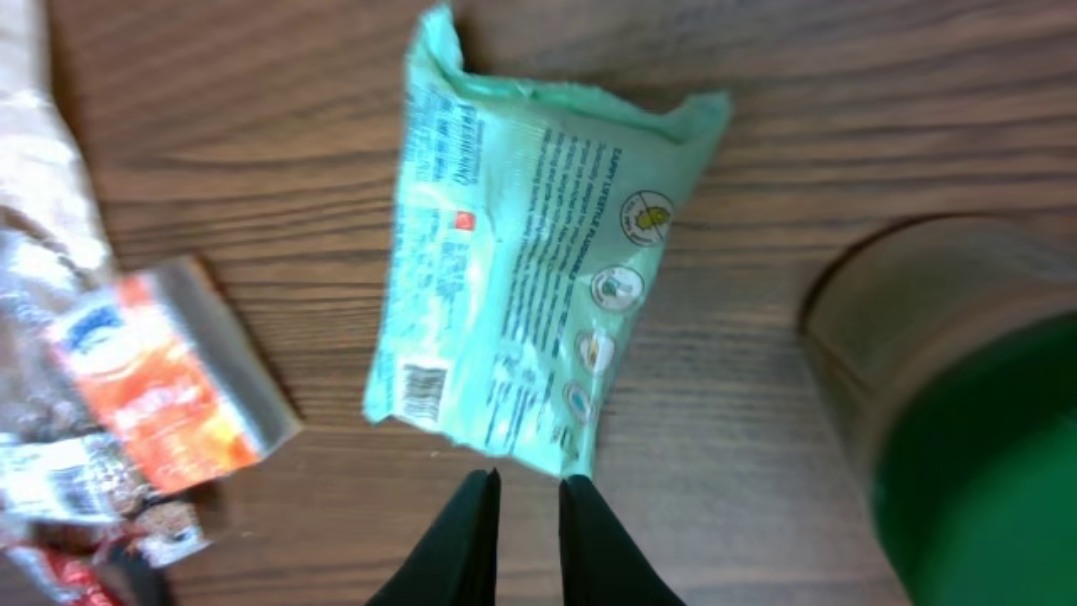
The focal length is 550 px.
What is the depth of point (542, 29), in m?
0.140
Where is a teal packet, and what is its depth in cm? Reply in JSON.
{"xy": [551, 174], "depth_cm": 12.4}
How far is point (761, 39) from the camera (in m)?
0.130
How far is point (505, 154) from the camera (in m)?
0.124
